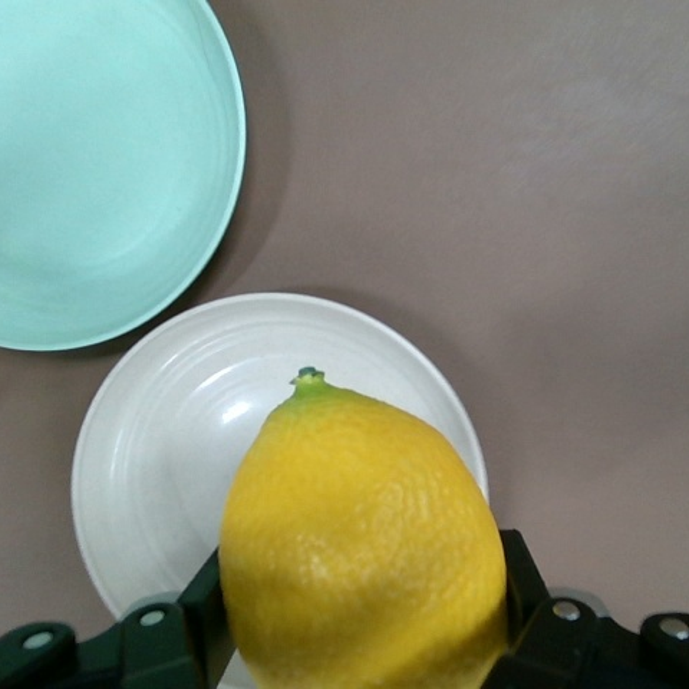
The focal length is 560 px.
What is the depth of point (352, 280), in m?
0.28
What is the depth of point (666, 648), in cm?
9.7
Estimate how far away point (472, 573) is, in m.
0.12
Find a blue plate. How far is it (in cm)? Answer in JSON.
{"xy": [96, 114], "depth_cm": 27.5}
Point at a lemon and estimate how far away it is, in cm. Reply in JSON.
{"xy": [365, 570], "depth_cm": 11.0}
